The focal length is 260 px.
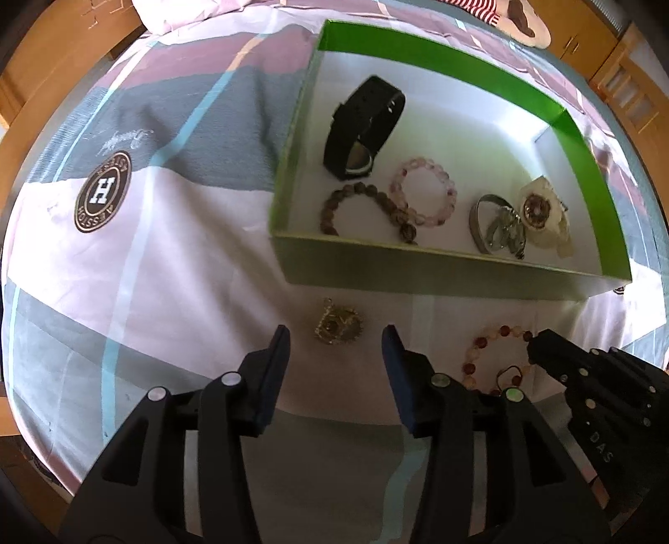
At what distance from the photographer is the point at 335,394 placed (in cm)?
13.3

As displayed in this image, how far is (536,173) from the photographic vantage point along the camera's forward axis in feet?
0.67

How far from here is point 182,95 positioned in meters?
0.19

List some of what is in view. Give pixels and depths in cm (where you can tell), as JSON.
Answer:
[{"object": "red-and-amber bead bracelet", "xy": [497, 355]}, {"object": "bed sheet", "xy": [167, 260], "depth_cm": 14.3}, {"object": "green charm", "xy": [497, 227], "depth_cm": 17.3}, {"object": "black watch", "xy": [360, 126], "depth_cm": 12.6}, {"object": "pink bead bracelet", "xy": [422, 191]}, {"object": "green box", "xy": [439, 261], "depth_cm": 9.3}]

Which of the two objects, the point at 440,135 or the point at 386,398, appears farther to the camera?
the point at 440,135

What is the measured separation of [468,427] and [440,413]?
0.01 m

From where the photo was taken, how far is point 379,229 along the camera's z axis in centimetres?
16.4

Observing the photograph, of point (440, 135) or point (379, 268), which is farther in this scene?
point (440, 135)

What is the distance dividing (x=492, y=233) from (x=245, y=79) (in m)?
0.27

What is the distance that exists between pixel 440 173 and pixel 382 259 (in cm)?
13.1

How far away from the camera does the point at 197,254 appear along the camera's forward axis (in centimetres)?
14.3

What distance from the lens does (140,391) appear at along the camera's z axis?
11.8 centimetres

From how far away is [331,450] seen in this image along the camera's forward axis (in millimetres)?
122

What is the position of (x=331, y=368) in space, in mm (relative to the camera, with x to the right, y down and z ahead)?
(-2, 58, 137)

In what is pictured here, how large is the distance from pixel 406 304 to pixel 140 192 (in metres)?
0.21

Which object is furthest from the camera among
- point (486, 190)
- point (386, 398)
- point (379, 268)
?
point (486, 190)

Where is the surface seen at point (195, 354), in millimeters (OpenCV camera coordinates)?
(-83, 52, 131)

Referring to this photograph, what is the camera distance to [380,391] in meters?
0.14
